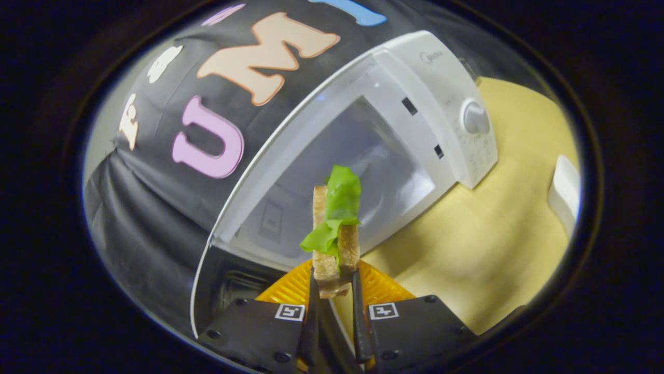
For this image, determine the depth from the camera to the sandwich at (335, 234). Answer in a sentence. Its depth is about 11.9 centimetres.
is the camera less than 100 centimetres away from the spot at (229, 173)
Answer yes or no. yes
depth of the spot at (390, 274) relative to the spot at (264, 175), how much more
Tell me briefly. by 7.4 centimetres
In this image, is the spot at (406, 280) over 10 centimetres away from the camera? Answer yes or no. yes
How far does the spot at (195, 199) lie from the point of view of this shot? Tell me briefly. Somewhere near 53.4 centimetres.
